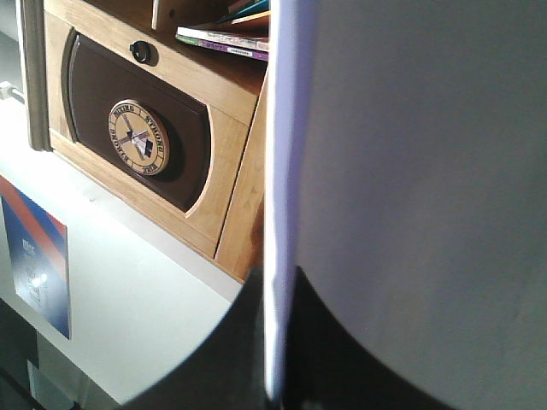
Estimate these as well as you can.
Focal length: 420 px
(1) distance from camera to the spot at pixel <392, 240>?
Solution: 23.1 cm
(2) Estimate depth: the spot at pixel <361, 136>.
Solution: 22.4 cm
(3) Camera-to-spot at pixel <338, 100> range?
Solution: 22.3 cm
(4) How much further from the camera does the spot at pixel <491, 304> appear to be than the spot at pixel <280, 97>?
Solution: 14.9 cm
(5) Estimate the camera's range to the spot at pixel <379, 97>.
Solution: 21.3 cm
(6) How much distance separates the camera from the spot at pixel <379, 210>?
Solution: 22.7 cm
